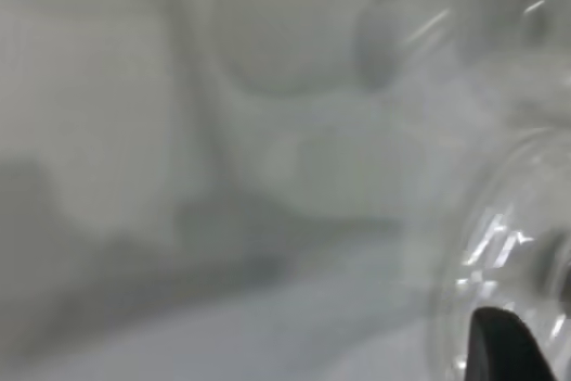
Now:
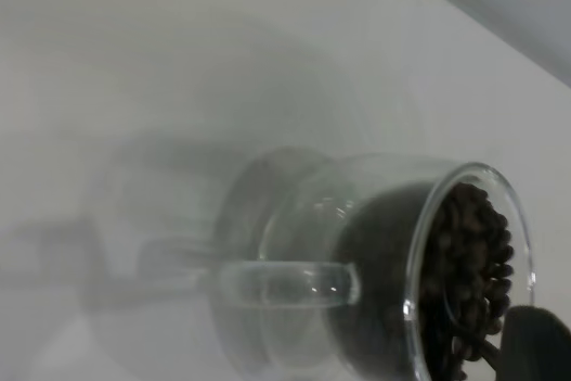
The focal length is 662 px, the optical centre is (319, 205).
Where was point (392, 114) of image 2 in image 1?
out of view
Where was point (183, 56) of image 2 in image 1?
out of view
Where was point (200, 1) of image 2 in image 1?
out of view
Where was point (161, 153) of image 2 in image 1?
out of view
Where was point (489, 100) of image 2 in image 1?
out of view
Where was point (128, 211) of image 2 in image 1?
out of view
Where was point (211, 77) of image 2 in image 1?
out of view
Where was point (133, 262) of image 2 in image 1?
out of view
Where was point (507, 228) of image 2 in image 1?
out of view
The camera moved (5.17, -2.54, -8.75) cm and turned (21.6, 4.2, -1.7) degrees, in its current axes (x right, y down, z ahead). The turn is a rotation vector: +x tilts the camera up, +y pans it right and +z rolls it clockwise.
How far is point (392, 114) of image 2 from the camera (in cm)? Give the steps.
In image 1: out of view, so can't triangulate
Depth ≈ 32.9 cm
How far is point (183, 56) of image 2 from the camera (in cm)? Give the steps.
In image 1: out of view, so can't triangulate
Depth ≈ 23.3 cm
